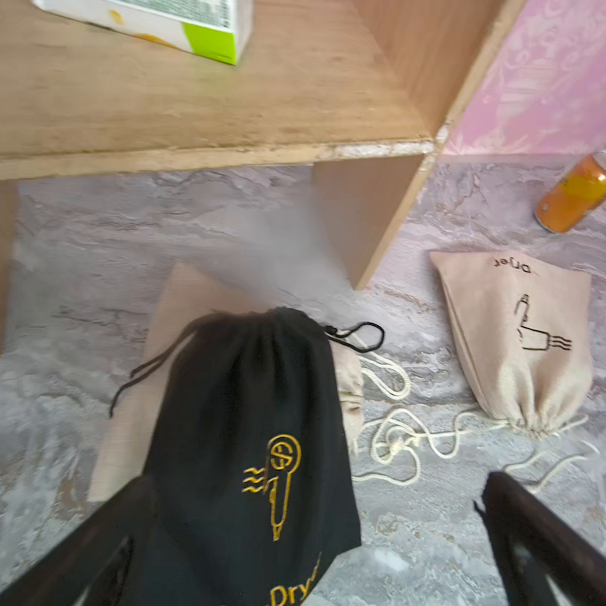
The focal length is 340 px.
Question: What left/right and up/down correction puts the box near (164, 21) dead ahead of the jaws?
Answer: 103 millimeters to the left; 139 millimeters up.

Question: What's the remaining forward stroke to the box near (164, 21)?
Answer: Around 214 millimeters.

